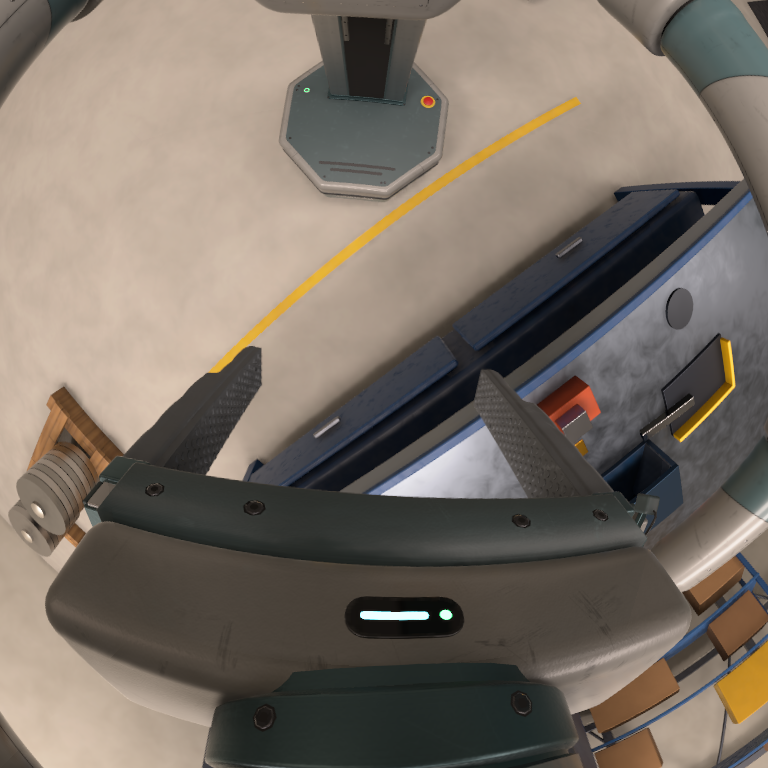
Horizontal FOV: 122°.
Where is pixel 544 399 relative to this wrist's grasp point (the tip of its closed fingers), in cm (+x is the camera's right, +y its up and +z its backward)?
(34.0, -3.6, -48.6)

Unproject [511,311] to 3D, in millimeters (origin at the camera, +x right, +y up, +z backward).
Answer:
(382, 217, -1018)

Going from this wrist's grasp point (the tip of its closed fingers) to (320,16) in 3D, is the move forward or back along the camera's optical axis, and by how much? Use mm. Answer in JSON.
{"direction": "forward", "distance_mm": 238}

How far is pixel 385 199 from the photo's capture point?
1.143m

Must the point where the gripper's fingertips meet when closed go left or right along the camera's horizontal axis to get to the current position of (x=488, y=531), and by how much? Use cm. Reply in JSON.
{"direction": "right", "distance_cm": 3.0}

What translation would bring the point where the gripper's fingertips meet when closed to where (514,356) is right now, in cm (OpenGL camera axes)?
(38.5, 7.5, -78.3)

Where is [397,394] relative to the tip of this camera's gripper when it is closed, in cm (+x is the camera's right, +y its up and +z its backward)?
(4.9, -3.7, -90.3)

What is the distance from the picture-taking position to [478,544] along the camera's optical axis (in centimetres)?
6.6

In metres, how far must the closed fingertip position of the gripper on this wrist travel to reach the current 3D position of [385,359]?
1.342

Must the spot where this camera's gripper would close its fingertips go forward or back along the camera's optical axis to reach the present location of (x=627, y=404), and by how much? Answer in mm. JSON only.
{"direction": "forward", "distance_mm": 511}

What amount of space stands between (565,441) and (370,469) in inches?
40.13

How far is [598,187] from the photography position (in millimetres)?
1267

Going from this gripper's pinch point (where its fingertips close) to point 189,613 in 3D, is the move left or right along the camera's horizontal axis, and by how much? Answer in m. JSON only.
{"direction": "left", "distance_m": 0.023}

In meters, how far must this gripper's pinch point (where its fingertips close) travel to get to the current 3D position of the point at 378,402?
0.957

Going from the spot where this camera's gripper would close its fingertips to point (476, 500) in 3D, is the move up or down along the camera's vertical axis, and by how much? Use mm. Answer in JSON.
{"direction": "down", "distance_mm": 32}

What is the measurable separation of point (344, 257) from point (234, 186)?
1.835 feet

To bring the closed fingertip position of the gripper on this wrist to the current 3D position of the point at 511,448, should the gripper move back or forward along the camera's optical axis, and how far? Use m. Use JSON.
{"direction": "back", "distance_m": 0.051}

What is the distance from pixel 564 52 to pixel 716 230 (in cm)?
124.8

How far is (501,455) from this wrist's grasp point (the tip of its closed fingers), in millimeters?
621

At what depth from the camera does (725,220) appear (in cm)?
52.6
